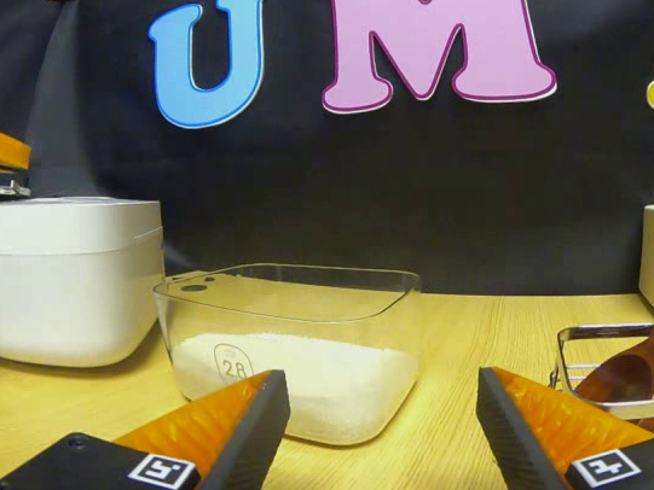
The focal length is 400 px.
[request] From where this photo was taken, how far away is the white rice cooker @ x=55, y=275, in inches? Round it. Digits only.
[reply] 12
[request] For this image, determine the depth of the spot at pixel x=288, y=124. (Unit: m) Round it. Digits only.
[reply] 0.63
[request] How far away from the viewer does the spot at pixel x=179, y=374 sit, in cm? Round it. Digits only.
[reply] 30
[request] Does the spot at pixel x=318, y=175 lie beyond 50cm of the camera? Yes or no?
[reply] yes
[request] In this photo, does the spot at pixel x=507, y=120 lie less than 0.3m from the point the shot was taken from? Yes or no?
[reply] no
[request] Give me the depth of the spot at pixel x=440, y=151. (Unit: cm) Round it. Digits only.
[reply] 55
